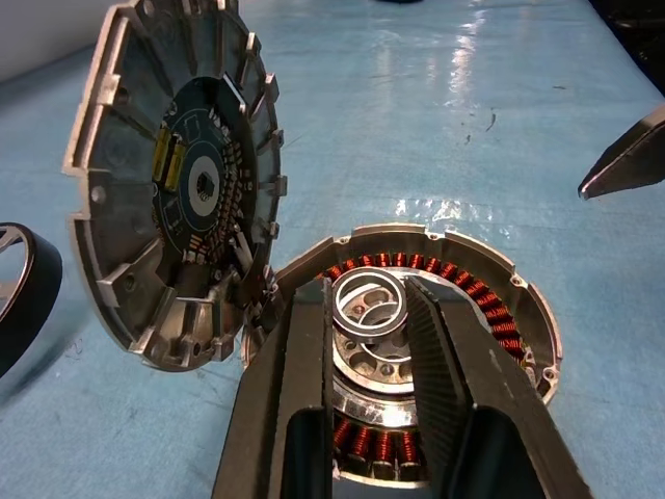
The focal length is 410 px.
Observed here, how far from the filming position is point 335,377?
0.117 metres

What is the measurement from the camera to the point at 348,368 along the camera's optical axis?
0.116m

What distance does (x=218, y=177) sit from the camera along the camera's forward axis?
0.114 m

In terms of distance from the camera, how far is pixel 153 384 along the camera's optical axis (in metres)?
0.157

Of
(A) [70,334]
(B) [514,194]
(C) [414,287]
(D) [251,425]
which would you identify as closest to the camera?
(D) [251,425]

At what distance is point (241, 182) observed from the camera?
0.127 metres

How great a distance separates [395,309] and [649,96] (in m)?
0.297

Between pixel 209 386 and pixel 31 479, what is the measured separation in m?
0.062

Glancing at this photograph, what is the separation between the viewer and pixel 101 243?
71 millimetres

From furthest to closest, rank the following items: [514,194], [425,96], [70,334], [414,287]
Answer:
[425,96]
[514,194]
[70,334]
[414,287]

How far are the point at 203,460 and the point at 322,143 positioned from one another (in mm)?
219

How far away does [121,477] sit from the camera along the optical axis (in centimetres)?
13.2

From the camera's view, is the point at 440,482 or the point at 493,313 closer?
the point at 440,482

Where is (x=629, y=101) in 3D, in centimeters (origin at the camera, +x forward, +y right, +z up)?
(28.7, 21.1, 10.7)

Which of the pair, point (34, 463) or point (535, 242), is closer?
point (34, 463)

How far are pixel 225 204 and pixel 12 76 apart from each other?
1.813 feet

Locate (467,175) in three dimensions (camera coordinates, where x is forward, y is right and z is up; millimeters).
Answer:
(242, 80, 46)

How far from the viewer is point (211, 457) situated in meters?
0.133

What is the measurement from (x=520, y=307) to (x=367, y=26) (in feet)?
1.598

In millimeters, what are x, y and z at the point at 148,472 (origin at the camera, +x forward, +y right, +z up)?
(132, -60, -72)

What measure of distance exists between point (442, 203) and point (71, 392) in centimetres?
19.4

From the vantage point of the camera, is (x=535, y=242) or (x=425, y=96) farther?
(x=425, y=96)

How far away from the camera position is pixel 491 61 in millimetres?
375
